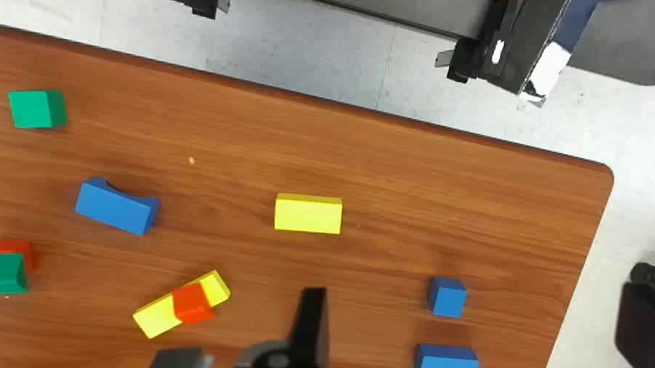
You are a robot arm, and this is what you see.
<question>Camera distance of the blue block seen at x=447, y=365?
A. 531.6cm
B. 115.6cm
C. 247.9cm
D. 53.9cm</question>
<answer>D</answer>
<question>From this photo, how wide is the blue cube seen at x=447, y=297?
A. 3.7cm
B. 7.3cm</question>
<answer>A</answer>
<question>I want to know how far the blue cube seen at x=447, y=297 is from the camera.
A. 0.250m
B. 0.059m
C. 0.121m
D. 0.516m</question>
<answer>D</answer>
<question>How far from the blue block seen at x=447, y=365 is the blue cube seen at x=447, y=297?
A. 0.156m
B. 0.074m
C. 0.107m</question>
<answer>B</answer>
